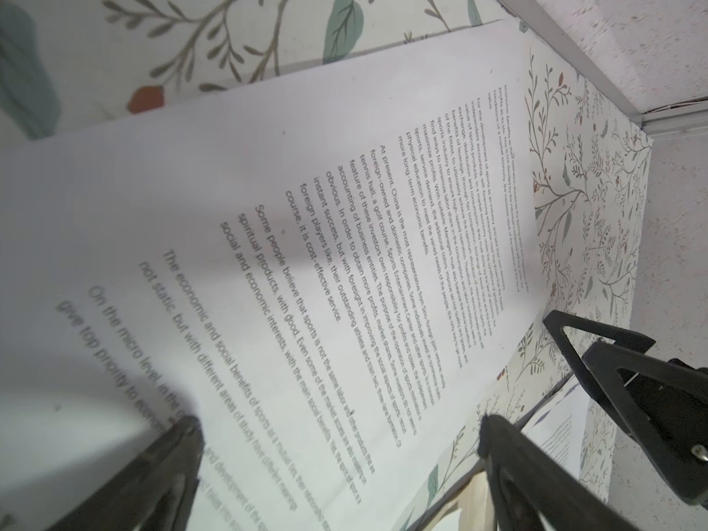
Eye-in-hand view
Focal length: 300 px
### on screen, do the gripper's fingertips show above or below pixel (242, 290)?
In the photo, the gripper's fingertips are below pixel (242, 290).

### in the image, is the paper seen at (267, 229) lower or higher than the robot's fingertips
In the image, the paper seen at (267, 229) appears higher than the robot's fingertips.

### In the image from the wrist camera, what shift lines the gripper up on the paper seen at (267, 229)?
27 millimeters to the left and 50 millimeters up in the gripper frame.

